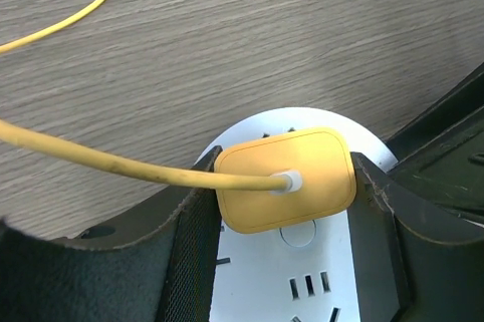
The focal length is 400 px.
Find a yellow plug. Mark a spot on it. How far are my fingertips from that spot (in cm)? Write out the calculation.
Where the fingertips would meet: pixel (290, 161), depth: about 14.9 cm
Yellow plug: pixel (312, 156), depth: about 12.0 cm
Forward = object depth - fingertip depth = 12.0 - 14.9 = -2.9 cm
Right of the fingertips: about 0.7 cm
Down from the fingertips: about -0.5 cm
Distance = sqrt(forward^2 + right^2 + down^2) = sqrt((-2.9)^2 + 0.7^2 + (-0.5)^2) = 3.0 cm
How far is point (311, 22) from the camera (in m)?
0.222
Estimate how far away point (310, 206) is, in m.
0.118
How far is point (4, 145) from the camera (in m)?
0.177
